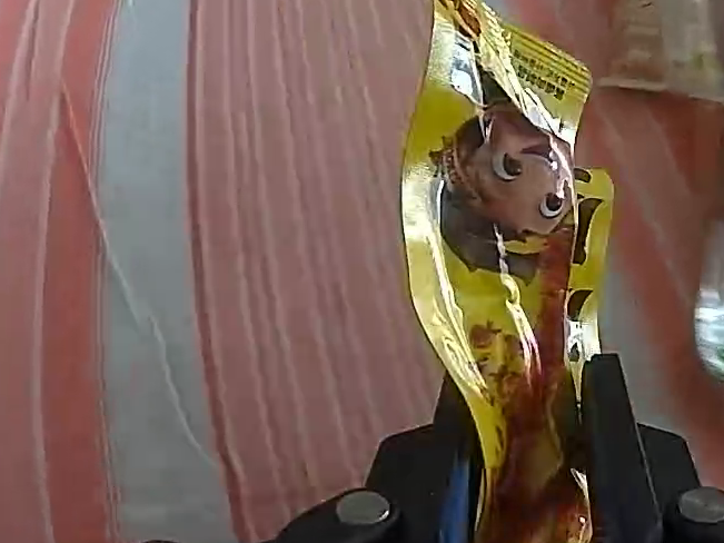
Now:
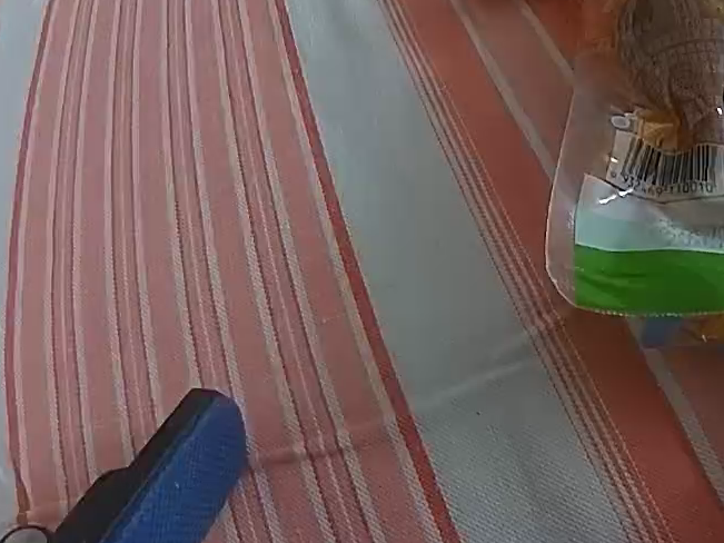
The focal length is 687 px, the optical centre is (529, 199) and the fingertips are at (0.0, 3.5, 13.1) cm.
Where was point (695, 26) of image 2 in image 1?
out of view
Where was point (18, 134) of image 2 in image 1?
[181, 122]
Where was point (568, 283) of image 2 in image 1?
[707, 359]
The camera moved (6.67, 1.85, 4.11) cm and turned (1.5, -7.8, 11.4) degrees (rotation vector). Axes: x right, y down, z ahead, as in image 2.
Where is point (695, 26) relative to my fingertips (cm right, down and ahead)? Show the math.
Match in image 1: out of view, so can't triangulate
Depth by eye ≈ 14.2 cm
Right of the camera ≈ 3.6 cm
Down from the camera ≈ -3.7 cm
From the fingertips = (right, down, depth) − fingertips = (3.6, -3.7, 14.2) − (0.0, 3.5, 13.1) = (3.6, -7.2, 1.1) cm
Between the fingers? no
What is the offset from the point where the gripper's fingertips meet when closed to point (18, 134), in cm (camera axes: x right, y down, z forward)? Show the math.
Match in image 1: (181, 122)
Lens distortion: too large to triangulate
Depth by eye ≈ 15.4 cm
Right of the camera ≈ -14.5 cm
Down from the camera ≈ -1.9 cm
From the fingertips = (right, down, depth) − fingertips = (-14.5, -1.9, 15.4) − (0.0, 3.5, 13.1) = (-14.5, -5.4, 2.3) cm
Between the fingers? no
